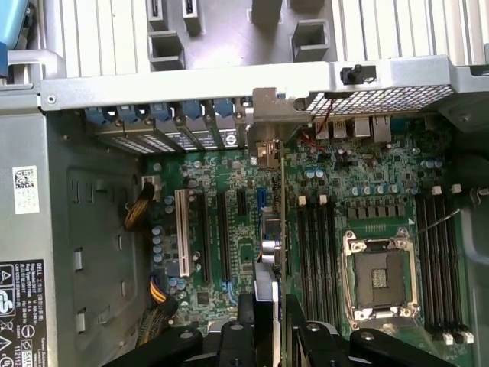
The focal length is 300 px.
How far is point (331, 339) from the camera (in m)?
0.089
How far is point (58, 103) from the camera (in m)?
0.160
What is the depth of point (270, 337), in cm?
11.6
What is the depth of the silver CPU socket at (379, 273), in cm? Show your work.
True span ≈ 8.1 cm
Endpoints: (377, 238), (382, 318)
Apparent span = sqrt((382 - 377)^2 + (318 - 238)^2) = 80 px
Depth = focal length * true span / apparent span = 300 * 8.1 / 80 = 30.4 cm
